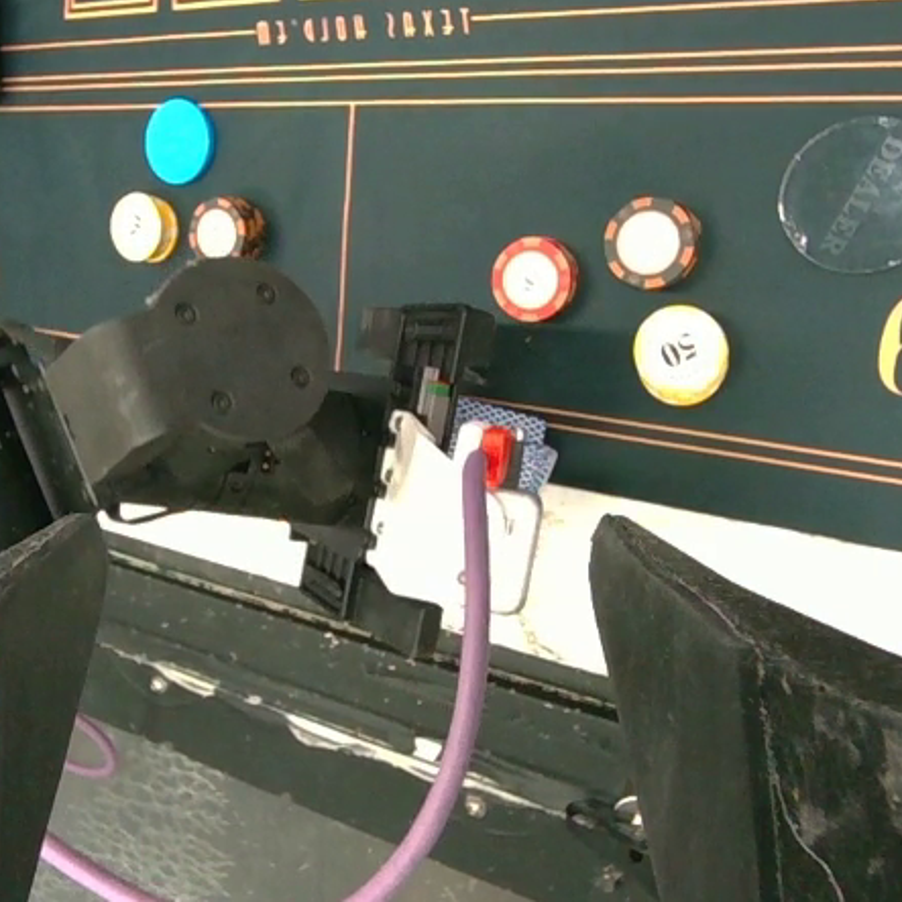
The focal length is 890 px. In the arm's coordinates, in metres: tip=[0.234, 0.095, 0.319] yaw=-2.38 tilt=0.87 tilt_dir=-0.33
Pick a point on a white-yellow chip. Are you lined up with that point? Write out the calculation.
White-yellow chip: at (679, 336)
Going straight down, the gripper lands at: (687, 386)
Offset right in the image ≈ -0.004 m
Offset up in the image ≈ 0.022 m
Image right, in the arm's axes = (cos(yaw), sin(yaw)) = (cos(-2.38), sin(-2.38)) = (-0.724, -0.690)
Image up, in the arm's axes = (-sin(yaw), cos(yaw)) = (0.690, -0.724)
Move = offset right × image right + offset up × image up = -0.004 × (-0.724, -0.690) + 0.022 × (0.690, -0.724) = (0.018, -0.013) m
Target = tip + move = (0.234, 0.095) + (0.018, -0.013) = (0.252, 0.082) m
Distance to move = √(0.018² + (-0.013)²) = 0.022 m
Lined up (within 0.02 m)? 0.022 ≥ 0.02, so no
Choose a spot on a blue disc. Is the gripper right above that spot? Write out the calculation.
Blue disc: at (182, 129)
Going straight down, the gripper lands at: (687, 386)
Offset right in the image ≈ -0.297 m
Offset up in the image ≈ 0.145 m
Image right, in the arm's axes = (cos(yaw), sin(yaw)) = (cos(-2.38), sin(-2.38)) = (-0.724, -0.690)
Image up, in the arm's axes = (-sin(yaw), cos(yaw)) = (0.690, -0.724)
Move = offset right × image right + offset up × image up = -0.297 × (-0.724, -0.690) + 0.145 × (0.690, -0.724) = (0.315, 0.100) m
Target = tip + move = (0.234, 0.095) + (0.315, 0.100) = (0.549, 0.195) m
Distance to move = √(0.315² + 0.100²) = 0.330 m
Lined up (within 0.02 m)? 0.330 ≥ 0.02, so no
